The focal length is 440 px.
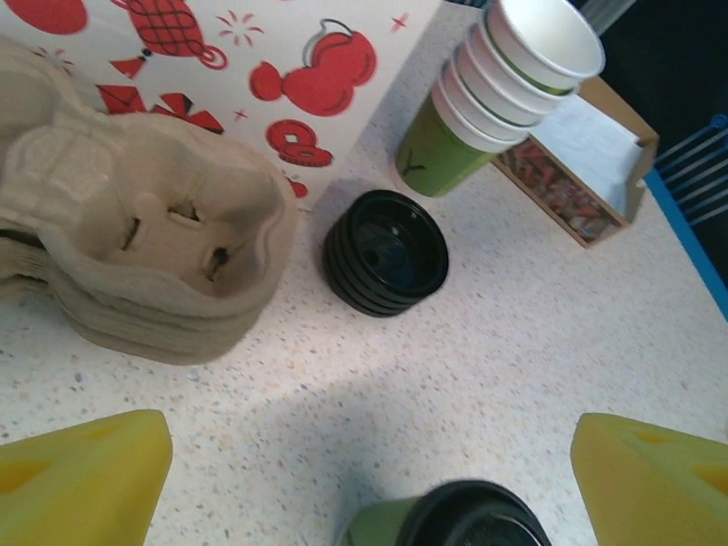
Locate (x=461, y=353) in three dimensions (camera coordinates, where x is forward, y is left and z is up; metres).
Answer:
(0.375, -0.082, -0.069)

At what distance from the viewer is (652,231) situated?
0.586m

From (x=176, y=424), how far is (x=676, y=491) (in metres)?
0.264

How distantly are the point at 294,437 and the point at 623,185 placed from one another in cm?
49.8

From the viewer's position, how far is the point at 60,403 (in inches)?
9.70

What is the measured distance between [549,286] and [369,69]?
309mm

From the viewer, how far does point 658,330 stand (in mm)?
503

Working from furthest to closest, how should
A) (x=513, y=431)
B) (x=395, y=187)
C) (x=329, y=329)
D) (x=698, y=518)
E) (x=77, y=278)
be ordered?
(x=395, y=187) → (x=513, y=431) → (x=329, y=329) → (x=77, y=278) → (x=698, y=518)

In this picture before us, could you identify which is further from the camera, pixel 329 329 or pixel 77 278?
pixel 329 329

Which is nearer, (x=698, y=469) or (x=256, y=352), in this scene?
(x=698, y=469)

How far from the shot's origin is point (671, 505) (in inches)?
2.53

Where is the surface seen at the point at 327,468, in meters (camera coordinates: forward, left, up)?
(0.292, 0.024, -0.130)

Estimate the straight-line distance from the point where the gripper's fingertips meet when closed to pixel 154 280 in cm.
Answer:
13.3

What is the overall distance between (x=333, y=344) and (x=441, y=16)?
48.7cm

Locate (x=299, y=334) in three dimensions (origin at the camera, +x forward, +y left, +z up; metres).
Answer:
(0.322, 0.047, -0.046)

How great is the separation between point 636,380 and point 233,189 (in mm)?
439

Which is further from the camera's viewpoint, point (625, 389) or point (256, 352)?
point (625, 389)

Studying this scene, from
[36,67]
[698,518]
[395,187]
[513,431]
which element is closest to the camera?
[698,518]

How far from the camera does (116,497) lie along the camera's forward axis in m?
0.076

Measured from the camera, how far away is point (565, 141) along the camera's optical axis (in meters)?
0.542

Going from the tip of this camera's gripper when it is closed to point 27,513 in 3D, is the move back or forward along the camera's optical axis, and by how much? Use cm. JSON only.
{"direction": "back", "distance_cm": 3.5}

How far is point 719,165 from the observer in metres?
0.613

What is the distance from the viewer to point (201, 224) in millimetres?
253

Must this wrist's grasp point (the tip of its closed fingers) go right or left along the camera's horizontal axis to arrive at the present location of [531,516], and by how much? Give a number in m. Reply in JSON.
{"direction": "right", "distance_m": 0.079}

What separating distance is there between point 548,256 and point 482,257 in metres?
0.094

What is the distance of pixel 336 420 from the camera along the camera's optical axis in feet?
1.009

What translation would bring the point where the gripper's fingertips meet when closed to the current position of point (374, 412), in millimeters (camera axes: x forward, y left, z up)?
(229, -7, -68)
